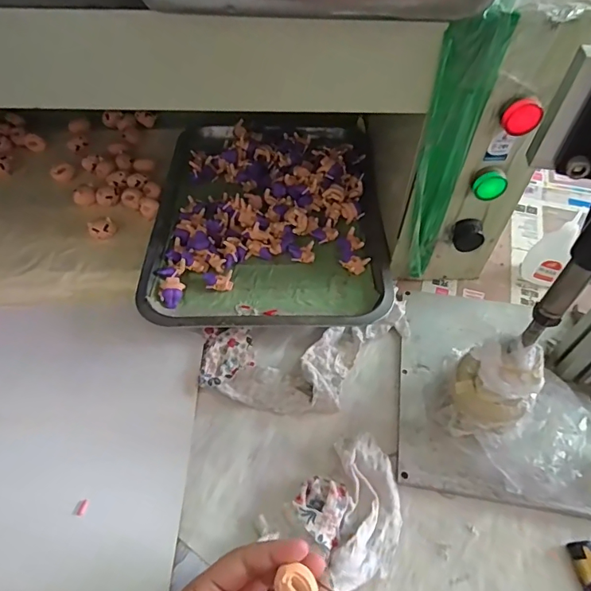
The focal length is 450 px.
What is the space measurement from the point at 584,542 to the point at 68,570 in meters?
0.405

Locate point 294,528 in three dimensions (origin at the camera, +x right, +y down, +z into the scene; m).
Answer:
(-0.001, 0.180, 0.356)

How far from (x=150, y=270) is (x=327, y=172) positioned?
240 millimetres

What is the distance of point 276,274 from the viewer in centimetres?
50.4

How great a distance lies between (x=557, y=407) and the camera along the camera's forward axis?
1.352 ft

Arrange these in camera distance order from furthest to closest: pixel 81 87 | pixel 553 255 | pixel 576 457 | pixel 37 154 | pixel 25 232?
1. pixel 37 154
2. pixel 25 232
3. pixel 553 255
4. pixel 81 87
5. pixel 576 457

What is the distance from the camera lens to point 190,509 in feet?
1.227

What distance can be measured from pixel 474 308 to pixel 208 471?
320 mm

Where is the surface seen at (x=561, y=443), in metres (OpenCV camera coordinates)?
(0.226, 0.126, 0.394)

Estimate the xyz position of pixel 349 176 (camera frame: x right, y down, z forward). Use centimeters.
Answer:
(6.8, -15.0, 57.0)

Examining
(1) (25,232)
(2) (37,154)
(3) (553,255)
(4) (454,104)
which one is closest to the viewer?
(4) (454,104)

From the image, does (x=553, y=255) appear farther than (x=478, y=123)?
Yes

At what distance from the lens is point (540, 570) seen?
1.159 ft

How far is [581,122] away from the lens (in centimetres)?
23.0

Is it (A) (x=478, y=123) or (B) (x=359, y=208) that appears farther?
(B) (x=359, y=208)

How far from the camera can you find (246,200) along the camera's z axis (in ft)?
1.759

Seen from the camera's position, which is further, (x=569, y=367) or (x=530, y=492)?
(x=569, y=367)

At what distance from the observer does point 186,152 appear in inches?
23.89

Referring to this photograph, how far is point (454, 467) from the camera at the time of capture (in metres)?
0.389

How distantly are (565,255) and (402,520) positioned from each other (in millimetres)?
323

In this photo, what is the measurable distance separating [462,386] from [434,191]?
0.173 meters

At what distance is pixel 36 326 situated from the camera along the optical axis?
457 millimetres

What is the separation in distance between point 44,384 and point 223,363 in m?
0.170
